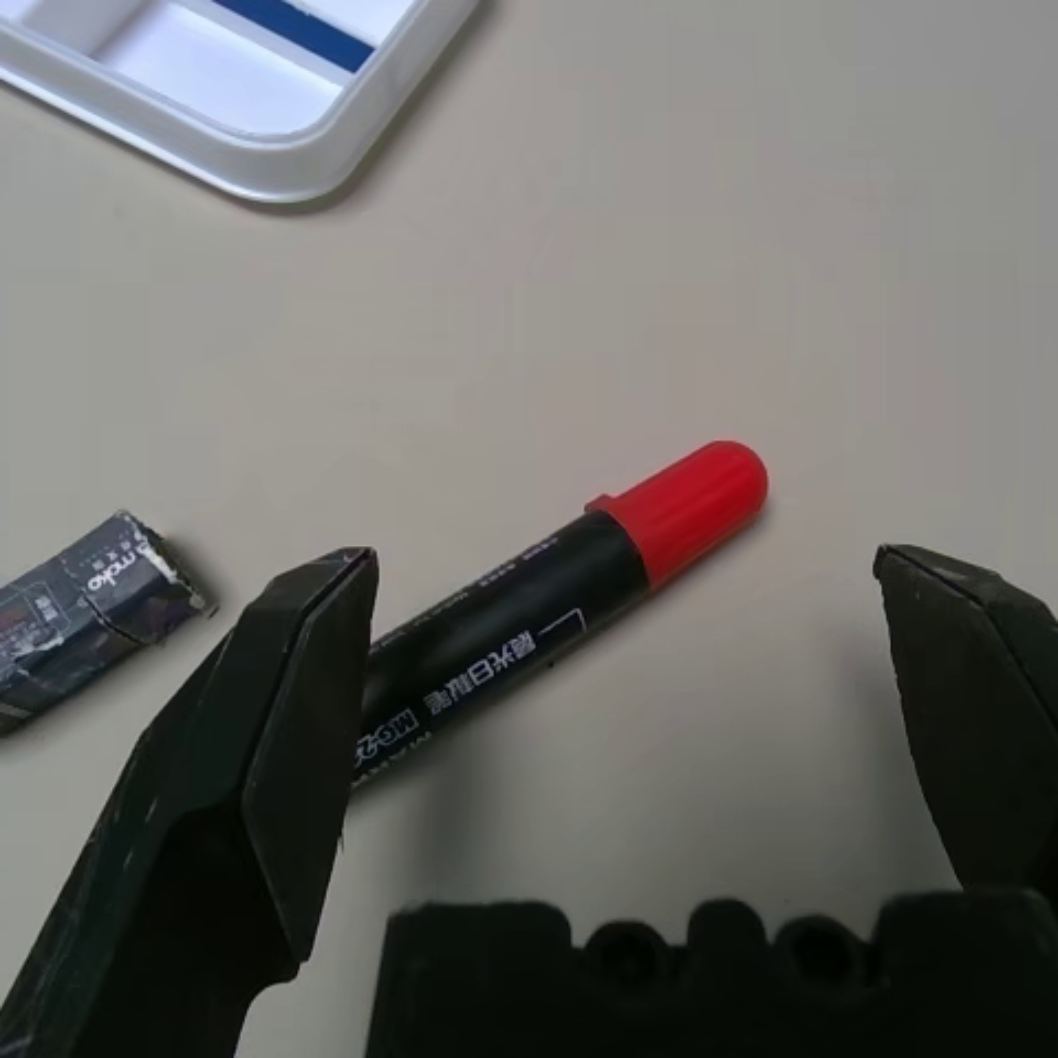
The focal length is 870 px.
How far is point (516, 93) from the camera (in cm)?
20.0
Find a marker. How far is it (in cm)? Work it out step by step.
Pixel: (549, 609)
Edges: (514, 556), (574, 648)
Span in the image = sqrt((574 - 514)^2 + (648 - 556)^2) = 110 px
Actual span: about 2.0 cm
Depth = focal length * actual span / span in the image = 870 * 2.0 / 110 = 15.8 cm
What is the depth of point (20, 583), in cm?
13.7
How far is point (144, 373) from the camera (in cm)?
16.5
